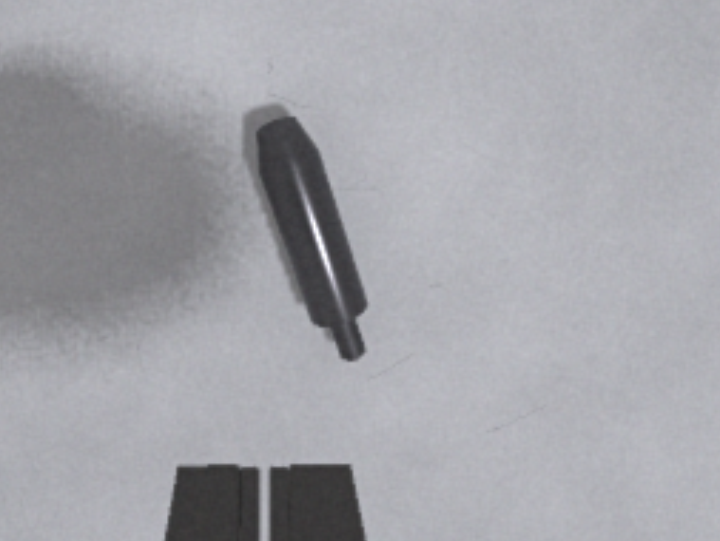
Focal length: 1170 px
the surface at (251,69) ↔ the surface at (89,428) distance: 8.5 cm
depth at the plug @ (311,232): 22.1 cm
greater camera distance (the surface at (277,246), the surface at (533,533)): The surface at (533,533)
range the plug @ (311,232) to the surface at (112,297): 4.5 cm
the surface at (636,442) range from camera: 26.4 cm
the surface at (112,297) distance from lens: 23.5 cm
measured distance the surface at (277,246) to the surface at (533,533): 9.5 cm
